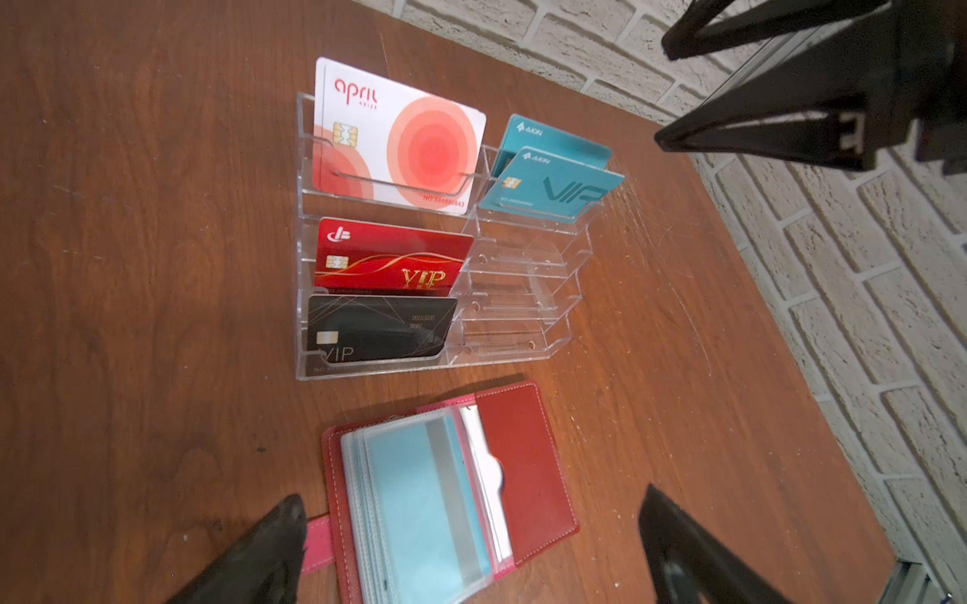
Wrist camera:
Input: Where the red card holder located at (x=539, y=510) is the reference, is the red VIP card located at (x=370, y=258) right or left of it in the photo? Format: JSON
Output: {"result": "left"}
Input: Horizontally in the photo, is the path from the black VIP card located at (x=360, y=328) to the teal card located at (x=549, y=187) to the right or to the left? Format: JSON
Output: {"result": "right"}
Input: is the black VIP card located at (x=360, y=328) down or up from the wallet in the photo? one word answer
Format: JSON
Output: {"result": "up"}
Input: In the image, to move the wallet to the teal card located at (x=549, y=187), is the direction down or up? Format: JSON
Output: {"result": "up"}
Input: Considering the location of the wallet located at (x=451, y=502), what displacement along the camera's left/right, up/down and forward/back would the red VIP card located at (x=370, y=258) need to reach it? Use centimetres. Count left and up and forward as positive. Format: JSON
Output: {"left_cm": -4, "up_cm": -13, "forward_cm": 1}
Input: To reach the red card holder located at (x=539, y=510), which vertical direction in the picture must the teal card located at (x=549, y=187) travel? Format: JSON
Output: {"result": "down"}
